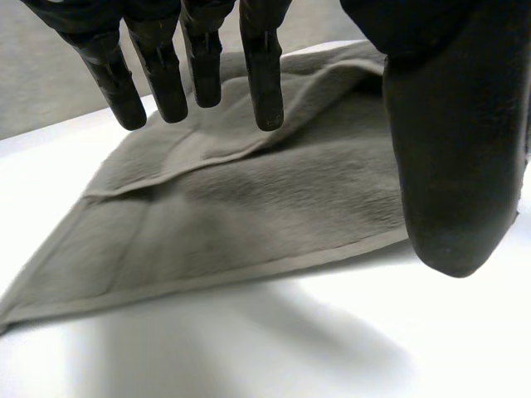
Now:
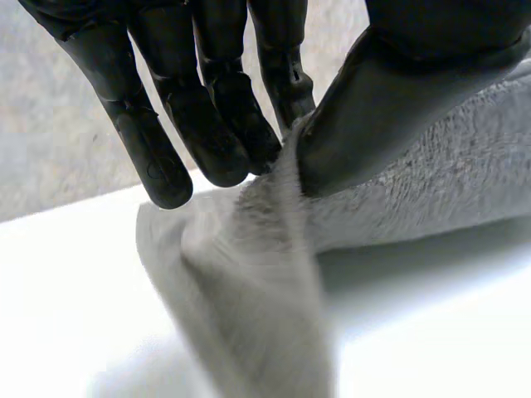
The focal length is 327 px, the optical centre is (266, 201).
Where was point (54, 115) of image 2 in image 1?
out of view
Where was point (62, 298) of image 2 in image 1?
out of view
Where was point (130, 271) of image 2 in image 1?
[11, 191]
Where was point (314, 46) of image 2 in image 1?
out of view
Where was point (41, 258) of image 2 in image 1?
out of view
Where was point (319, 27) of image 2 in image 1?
out of view
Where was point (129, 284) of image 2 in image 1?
[8, 200]
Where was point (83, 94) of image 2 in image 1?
out of view
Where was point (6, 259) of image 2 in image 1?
out of view
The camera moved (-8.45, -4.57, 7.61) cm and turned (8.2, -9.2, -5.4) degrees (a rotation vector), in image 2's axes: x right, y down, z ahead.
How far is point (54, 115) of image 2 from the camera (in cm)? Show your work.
Match in image 1: out of view, so can't triangulate
Estimated depth ≈ 51.3 cm
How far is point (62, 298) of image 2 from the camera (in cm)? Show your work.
Match in image 1: out of view, so can't triangulate
Estimated depth ≈ 27.5 cm
